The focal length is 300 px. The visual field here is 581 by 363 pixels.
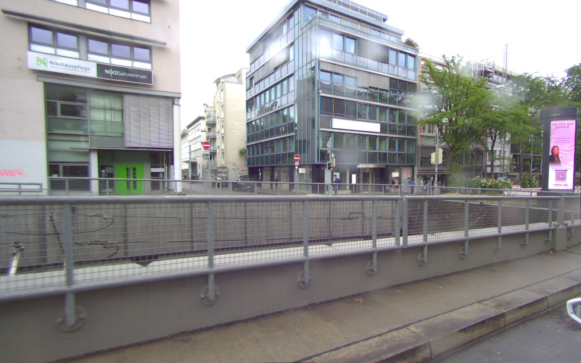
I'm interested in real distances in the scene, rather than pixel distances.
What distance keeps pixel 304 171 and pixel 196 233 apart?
23.9m

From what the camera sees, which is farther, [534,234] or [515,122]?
[515,122]

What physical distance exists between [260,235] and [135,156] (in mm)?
14581

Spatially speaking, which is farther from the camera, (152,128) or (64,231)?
(152,128)

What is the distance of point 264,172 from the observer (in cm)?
4006

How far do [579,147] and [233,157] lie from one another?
51.4m

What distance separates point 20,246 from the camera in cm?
801

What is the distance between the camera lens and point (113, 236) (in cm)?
917

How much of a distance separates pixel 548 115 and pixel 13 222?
21842 mm

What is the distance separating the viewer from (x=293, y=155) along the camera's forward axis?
26.8 meters

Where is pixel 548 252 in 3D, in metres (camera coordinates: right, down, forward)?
(5.20, 1.34, 6.06)

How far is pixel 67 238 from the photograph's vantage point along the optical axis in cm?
858

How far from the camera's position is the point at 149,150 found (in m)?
21.9

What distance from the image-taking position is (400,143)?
36.9 meters

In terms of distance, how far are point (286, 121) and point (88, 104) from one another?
718 inches

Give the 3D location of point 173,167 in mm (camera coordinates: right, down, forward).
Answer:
(-8459, -1136, 21184)

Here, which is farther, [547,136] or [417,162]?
[417,162]

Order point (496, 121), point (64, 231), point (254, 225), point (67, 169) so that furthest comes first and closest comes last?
point (496, 121), point (67, 169), point (254, 225), point (64, 231)

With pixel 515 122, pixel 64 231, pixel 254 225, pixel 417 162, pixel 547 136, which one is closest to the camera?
pixel 64 231

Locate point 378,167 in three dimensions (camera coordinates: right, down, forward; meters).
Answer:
(9.58, -1.78, 33.35)

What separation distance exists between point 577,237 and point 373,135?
28127 millimetres

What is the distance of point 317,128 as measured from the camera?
27.7m

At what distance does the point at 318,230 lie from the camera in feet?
42.8
